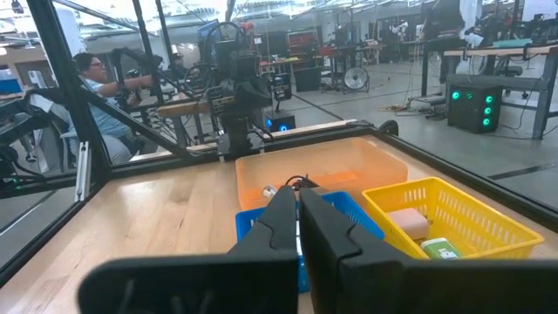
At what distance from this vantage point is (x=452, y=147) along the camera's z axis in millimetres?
2894

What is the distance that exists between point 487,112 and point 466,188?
3384 mm

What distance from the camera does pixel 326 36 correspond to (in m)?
4.301

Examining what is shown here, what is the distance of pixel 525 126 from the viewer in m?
3.032

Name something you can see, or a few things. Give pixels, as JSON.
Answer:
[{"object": "person", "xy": [101, 83]}]

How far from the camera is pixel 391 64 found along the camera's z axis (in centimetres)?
440.7

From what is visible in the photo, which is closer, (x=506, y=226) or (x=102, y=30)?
(x=506, y=226)

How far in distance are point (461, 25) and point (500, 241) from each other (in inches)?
168.94

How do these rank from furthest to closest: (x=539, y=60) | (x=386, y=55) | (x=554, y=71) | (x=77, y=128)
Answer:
1. (x=386, y=55)
2. (x=539, y=60)
3. (x=554, y=71)
4. (x=77, y=128)

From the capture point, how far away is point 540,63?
297.0 centimetres

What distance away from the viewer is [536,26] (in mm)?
3091

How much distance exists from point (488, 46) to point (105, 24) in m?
4.214

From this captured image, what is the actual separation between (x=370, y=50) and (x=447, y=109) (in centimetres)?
151.8

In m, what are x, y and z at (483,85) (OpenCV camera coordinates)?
(2.272, -0.792, 3.098)

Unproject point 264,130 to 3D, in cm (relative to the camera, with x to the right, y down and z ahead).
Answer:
(-4.0, -7.5, 79.2)

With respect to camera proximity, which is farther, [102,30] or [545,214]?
[102,30]

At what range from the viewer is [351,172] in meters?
0.576

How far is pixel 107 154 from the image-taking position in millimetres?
714
